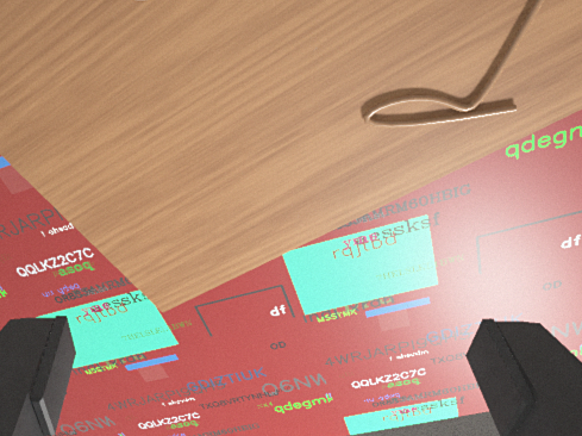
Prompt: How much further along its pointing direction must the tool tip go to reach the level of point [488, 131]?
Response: 31.2 centimeters

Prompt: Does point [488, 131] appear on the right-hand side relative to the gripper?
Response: yes

